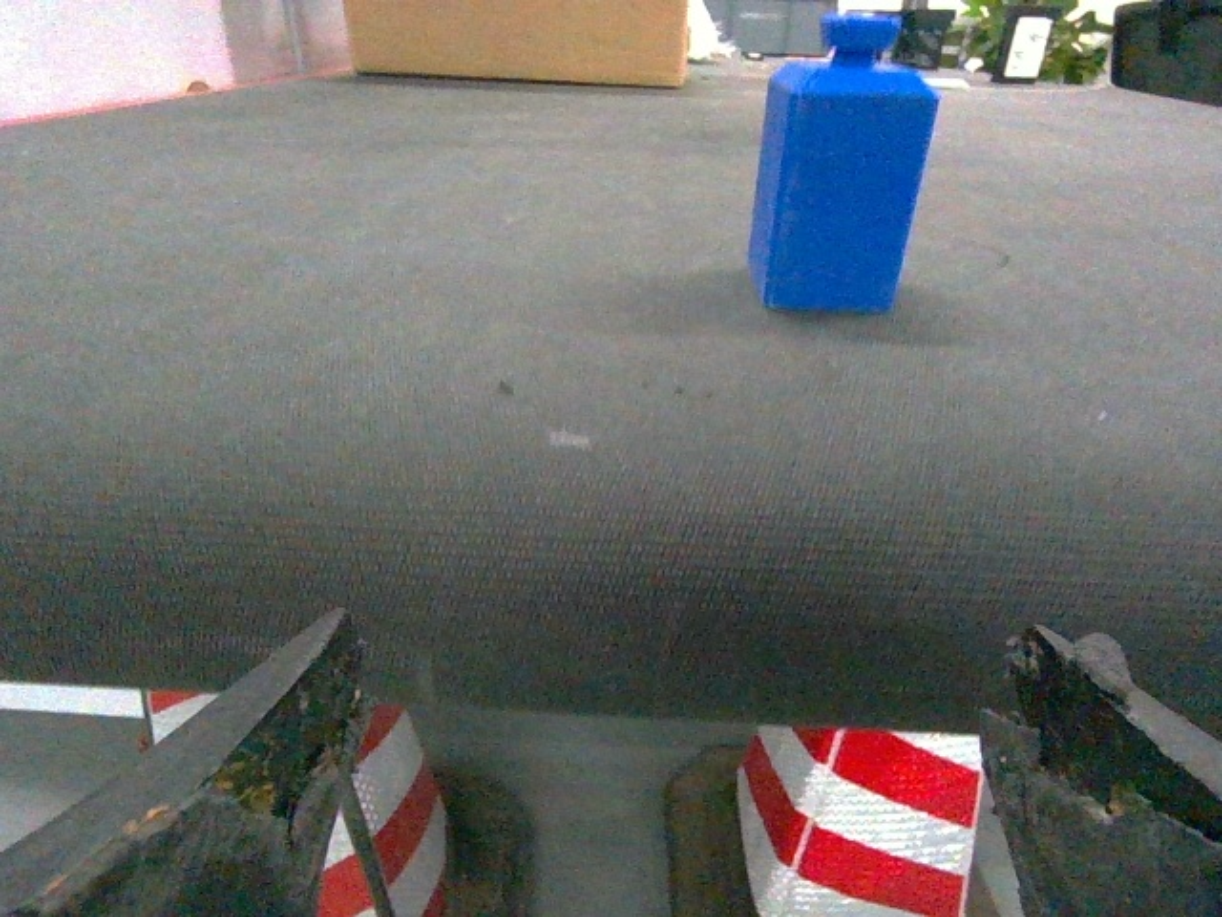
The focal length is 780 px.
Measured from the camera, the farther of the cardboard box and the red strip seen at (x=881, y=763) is the cardboard box.
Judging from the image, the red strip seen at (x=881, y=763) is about 12.7 cm long.
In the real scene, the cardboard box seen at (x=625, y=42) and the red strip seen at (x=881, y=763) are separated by 92.3 cm, point to point.
